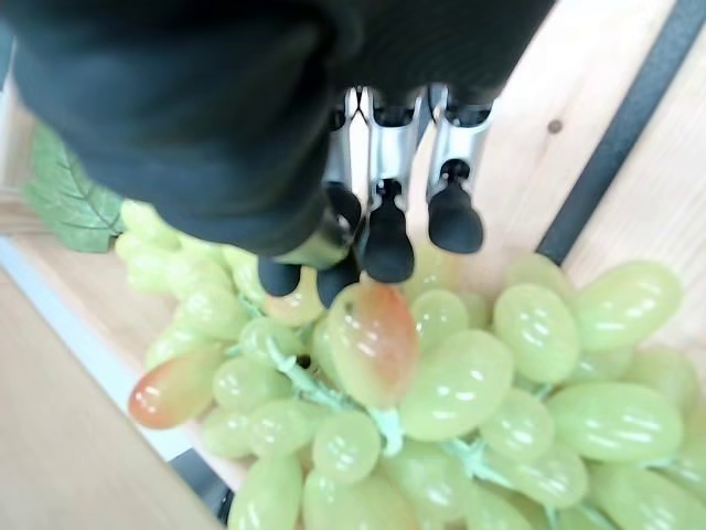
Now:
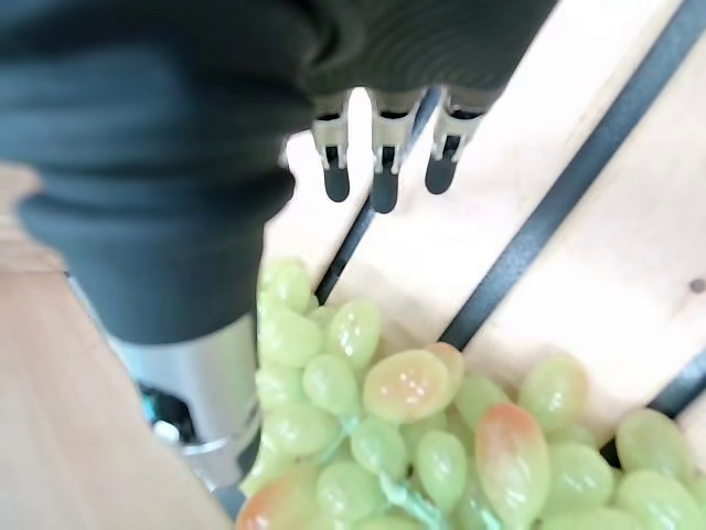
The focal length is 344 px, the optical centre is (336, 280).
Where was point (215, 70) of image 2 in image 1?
on the gripper
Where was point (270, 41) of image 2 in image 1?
on the gripper
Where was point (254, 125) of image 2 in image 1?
on the gripper
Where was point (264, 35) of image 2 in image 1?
on the gripper
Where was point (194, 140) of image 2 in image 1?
on the gripper
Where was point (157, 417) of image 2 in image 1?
on the gripper
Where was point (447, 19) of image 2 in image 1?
on the gripper
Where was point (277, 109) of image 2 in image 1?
on the gripper
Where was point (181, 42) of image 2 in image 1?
on the gripper
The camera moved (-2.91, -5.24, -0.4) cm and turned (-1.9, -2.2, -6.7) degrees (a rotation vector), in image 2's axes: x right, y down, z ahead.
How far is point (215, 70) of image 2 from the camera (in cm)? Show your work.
In image 1: it moves with the camera, so can't triangulate
Depth by eye ≈ 4.1 cm
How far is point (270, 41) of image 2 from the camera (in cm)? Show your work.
In image 1: it moves with the camera, so can't triangulate
Depth by eye ≈ 4.4 cm
